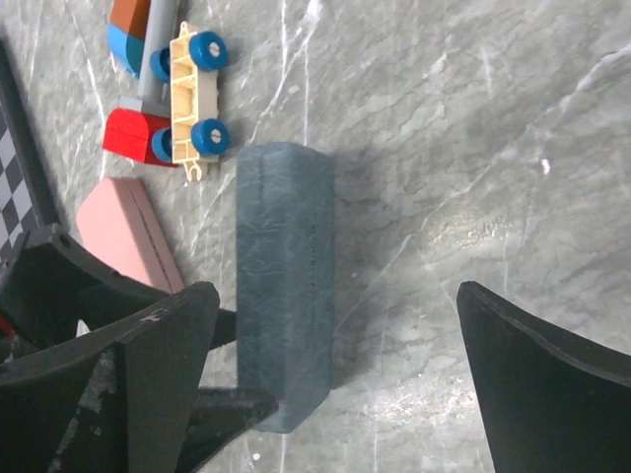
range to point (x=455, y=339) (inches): 9.4
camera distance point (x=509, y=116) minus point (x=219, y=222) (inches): -5.3
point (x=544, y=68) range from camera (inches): 8.1
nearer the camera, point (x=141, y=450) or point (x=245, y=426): point (x=141, y=450)
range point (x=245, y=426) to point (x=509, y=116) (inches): 8.2
